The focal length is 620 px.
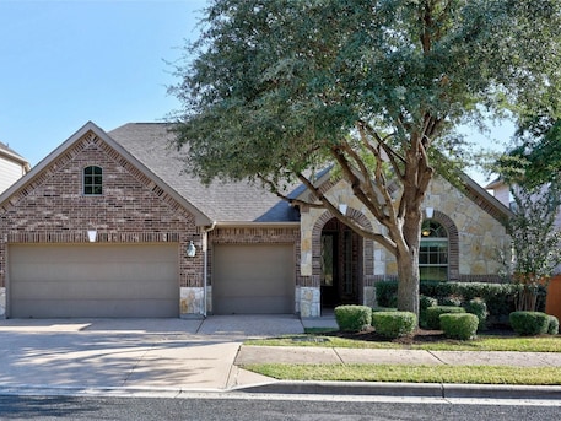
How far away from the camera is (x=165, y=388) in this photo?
848 cm

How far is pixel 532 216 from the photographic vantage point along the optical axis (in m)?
16.3

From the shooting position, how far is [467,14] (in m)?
10.1

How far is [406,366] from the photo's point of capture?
31.6ft

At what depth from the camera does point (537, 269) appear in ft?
52.4

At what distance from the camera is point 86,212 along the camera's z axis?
1640cm

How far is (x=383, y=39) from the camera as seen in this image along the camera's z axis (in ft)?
33.9

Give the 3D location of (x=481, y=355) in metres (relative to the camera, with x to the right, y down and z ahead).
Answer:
(3.50, 2.52, 10.92)

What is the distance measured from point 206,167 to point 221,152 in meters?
1.04

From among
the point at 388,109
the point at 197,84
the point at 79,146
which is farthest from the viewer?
the point at 79,146

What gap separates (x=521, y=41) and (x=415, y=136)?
2923mm

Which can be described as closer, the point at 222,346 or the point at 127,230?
the point at 222,346

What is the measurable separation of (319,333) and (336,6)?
22.2 feet

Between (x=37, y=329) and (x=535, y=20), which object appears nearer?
(x=535, y=20)

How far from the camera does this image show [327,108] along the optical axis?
1014 cm

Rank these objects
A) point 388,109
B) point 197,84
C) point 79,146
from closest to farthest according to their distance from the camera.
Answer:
point 388,109, point 197,84, point 79,146

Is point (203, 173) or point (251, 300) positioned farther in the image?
point (251, 300)

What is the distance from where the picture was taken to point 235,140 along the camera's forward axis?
10546 millimetres

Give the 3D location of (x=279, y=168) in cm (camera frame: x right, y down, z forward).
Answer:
(-3, -87, 1296)

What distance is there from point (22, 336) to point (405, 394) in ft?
26.1

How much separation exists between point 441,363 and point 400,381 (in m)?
1.54

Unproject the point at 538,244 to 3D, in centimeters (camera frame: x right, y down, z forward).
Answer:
(656, 87, 1601)

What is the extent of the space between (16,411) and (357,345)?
621 centimetres
